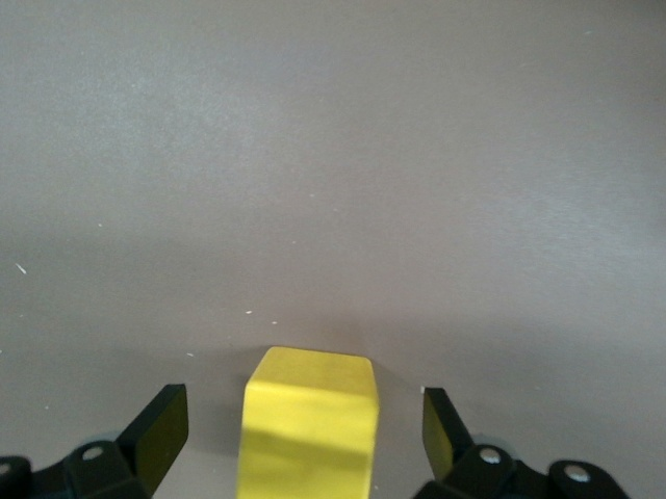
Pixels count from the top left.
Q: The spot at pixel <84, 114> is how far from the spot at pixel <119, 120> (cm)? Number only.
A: 1.6
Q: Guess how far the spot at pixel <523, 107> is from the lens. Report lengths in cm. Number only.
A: 18.6
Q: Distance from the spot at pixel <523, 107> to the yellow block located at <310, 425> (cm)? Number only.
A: 16.7
